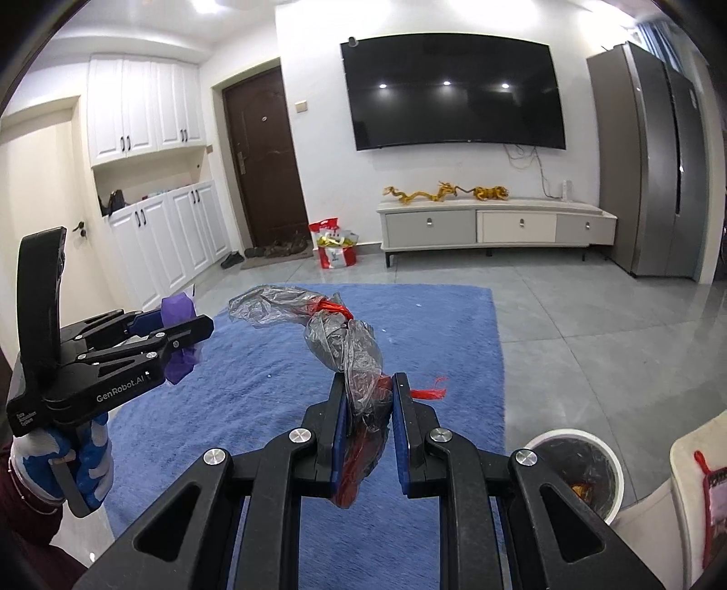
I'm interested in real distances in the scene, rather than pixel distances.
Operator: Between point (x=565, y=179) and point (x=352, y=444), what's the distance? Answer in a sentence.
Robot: The 3D distance between point (x=565, y=179) and point (x=352, y=444) comes to 7.8 ft.
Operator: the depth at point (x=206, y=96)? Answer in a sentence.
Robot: Looking through the camera, point (x=206, y=96) is about 6.2 ft away.
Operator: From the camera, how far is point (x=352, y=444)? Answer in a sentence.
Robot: In this image, the depth of point (x=352, y=444) is roughly 0.3 ft.
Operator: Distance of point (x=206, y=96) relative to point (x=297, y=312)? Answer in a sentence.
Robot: The distance separating point (x=297, y=312) and point (x=206, y=96) is roughly 10.7 ft.
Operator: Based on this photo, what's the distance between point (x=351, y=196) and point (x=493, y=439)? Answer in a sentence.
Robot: Measured in 3D, the distance from point (x=351, y=196) to point (x=493, y=439) is 6.6 ft.
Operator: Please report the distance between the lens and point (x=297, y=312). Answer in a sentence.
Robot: The range from the camera to point (x=297, y=312) is 0.4 ft.
